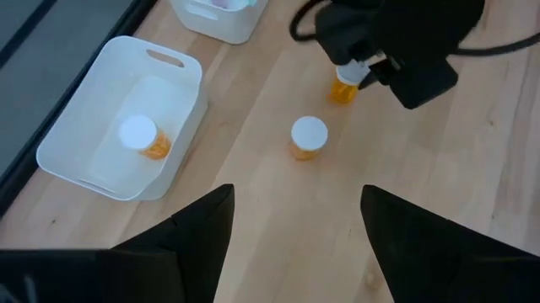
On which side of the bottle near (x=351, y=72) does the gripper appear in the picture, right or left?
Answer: Left
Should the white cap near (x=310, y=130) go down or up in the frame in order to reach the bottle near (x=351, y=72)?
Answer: Up
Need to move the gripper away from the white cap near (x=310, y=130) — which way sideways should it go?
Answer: Left
